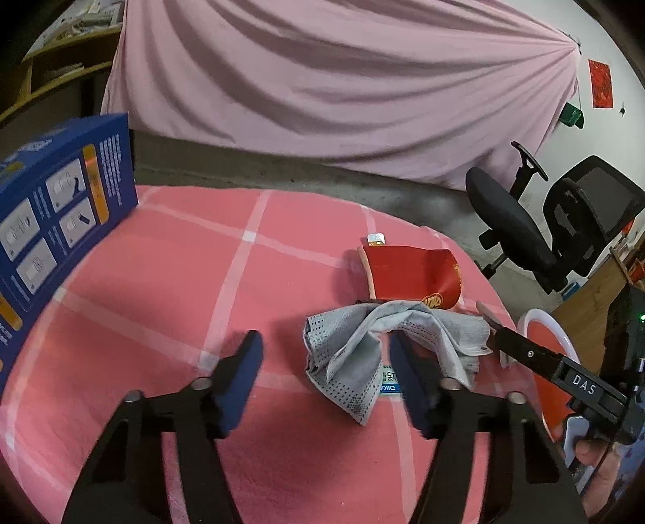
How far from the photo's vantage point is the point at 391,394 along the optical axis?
13.0 centimetres

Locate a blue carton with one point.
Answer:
(53, 202)

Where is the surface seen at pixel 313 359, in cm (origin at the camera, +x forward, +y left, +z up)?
(11.9, 0.5, -4.4)

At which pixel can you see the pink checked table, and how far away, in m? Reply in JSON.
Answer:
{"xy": [169, 282], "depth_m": 0.126}

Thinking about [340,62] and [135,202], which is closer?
[135,202]

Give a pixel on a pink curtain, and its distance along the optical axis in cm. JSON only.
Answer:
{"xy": [323, 81], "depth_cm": 64.4}

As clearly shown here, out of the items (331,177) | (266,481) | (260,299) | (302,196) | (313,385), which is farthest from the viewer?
(331,177)

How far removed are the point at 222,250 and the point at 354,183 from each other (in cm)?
97.5

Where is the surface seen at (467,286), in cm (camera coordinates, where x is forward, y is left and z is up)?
(24.0, -15.9, -1.6)

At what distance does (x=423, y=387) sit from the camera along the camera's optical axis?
7.3 cm

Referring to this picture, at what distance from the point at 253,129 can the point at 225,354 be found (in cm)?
86.4

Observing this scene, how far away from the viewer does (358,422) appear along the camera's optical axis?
0.350 feet

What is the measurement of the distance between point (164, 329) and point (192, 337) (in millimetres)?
16

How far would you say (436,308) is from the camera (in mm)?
162

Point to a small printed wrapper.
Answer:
(389, 383)

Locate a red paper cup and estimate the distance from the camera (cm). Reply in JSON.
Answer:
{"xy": [407, 274], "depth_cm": 17.1}

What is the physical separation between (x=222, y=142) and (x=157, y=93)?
1.122 ft

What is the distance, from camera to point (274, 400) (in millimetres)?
107

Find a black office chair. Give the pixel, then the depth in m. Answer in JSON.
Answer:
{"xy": [512, 220], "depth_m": 0.514}

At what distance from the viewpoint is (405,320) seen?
146mm

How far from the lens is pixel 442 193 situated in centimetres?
103.7

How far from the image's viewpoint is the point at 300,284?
16.6 centimetres
